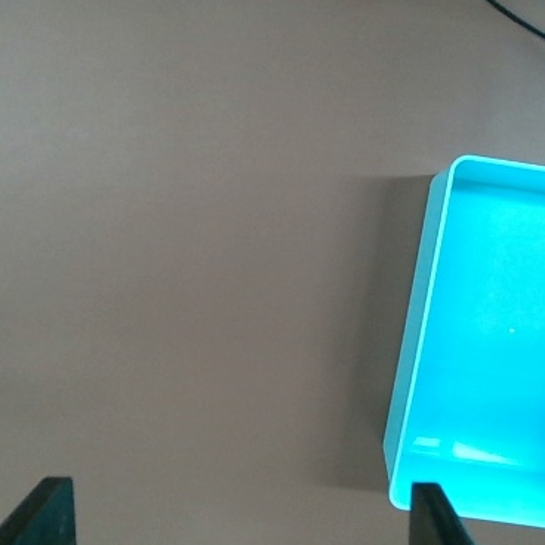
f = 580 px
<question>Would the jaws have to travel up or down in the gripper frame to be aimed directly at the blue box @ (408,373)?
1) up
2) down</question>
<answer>2)</answer>
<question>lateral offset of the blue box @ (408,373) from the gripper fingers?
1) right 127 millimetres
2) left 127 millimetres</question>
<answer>1)</answer>
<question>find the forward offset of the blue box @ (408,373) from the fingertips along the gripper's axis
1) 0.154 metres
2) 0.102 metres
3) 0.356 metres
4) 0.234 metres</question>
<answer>3)</answer>
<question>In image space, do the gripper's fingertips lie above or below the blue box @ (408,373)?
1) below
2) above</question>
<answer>1)</answer>
